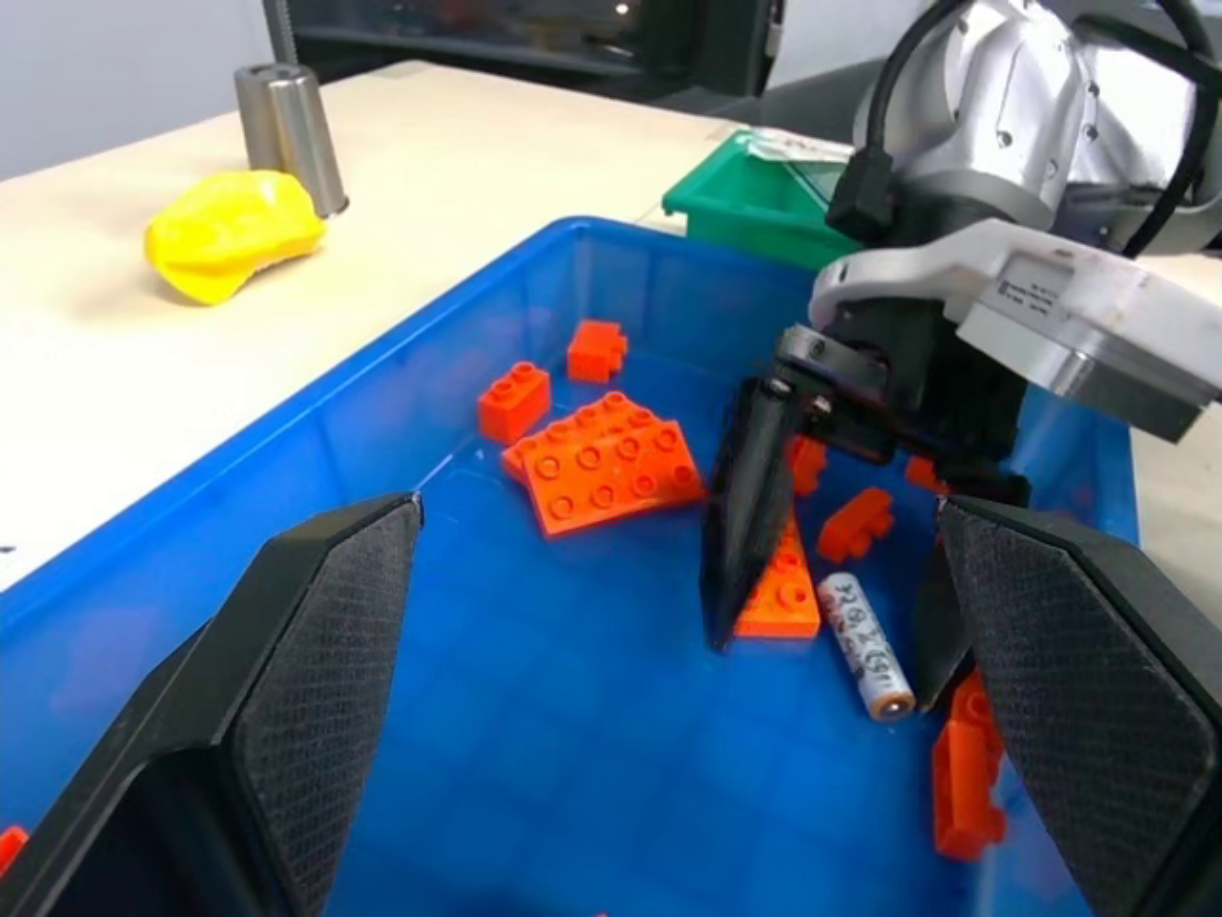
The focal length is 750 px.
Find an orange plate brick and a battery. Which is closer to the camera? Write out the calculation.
Orange plate brick: pixel (516, 402), depth ≈ 29.1 cm
Battery: pixel (884, 688), depth ≈ 20.6 cm
Comparison: 20.6 < 29.1
Closer to the camera: battery
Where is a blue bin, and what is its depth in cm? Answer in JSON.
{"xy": [575, 763], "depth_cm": 19.7}
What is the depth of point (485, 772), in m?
0.19
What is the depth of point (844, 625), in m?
0.22
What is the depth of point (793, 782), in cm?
19.5
